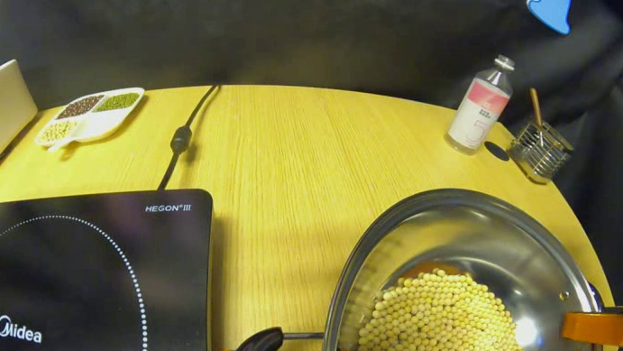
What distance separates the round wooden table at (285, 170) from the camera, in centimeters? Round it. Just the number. 29
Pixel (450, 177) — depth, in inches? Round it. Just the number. 13
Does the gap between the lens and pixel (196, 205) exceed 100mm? Yes.
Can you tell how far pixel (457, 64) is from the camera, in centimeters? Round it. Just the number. 44
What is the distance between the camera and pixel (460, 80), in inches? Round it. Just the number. 19
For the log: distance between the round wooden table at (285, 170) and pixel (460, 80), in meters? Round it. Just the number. 0.41
